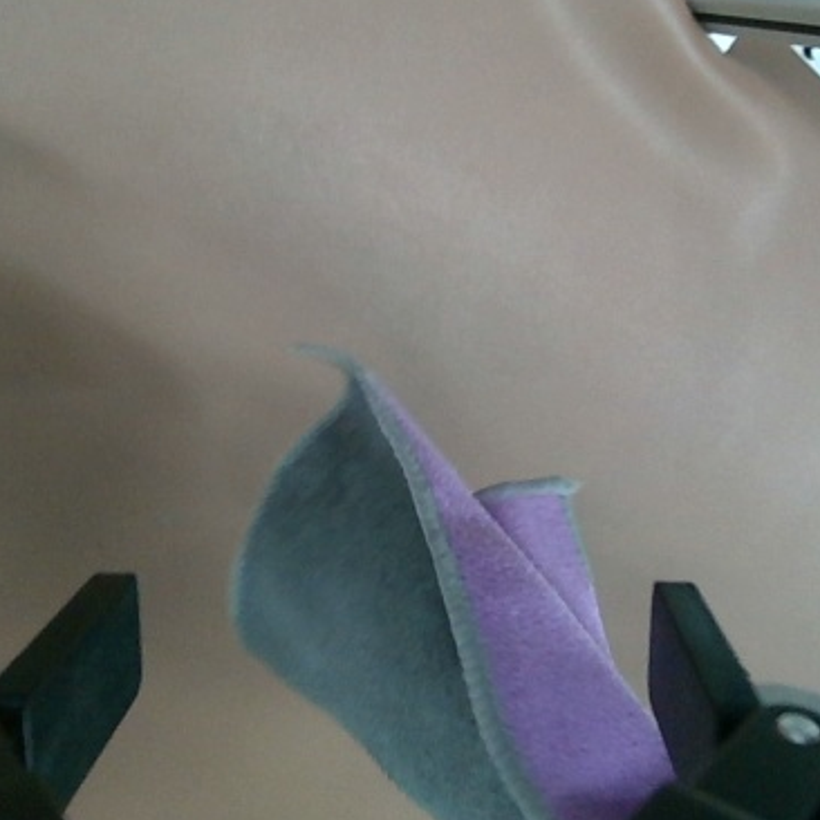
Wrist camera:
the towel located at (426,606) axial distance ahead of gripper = 0.047 meters
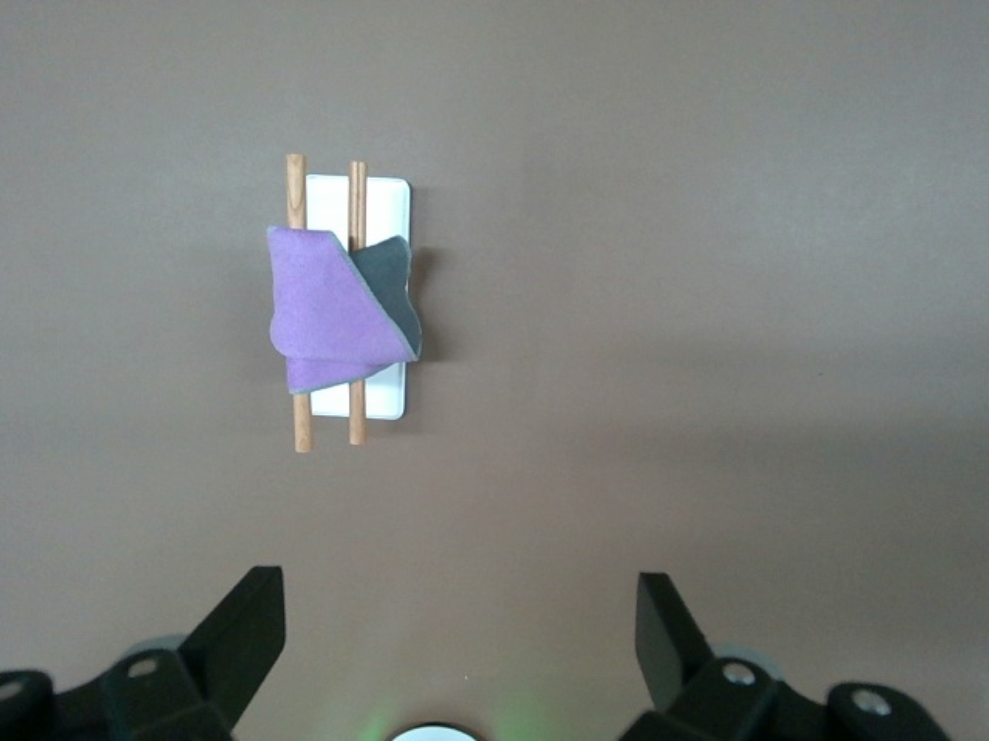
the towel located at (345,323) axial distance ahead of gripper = 0.333 meters
